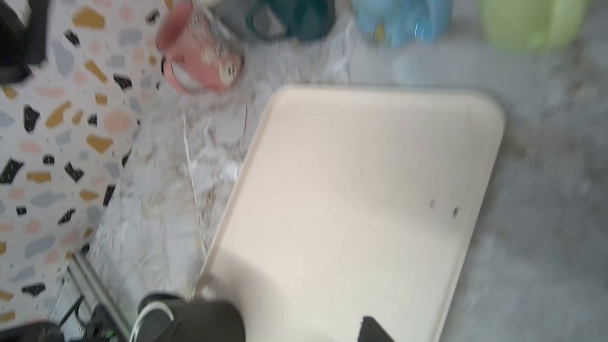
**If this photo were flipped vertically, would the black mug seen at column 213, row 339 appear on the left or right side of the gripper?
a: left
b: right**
a: left

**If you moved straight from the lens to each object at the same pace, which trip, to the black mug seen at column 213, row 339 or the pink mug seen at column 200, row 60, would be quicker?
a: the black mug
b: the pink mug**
a: the black mug

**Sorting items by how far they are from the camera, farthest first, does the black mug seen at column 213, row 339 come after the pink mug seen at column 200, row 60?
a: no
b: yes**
b: yes

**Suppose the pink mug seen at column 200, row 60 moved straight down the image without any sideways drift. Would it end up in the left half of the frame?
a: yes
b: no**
a: yes

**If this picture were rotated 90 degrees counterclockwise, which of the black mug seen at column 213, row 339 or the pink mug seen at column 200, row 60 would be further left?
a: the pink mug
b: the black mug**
a: the pink mug

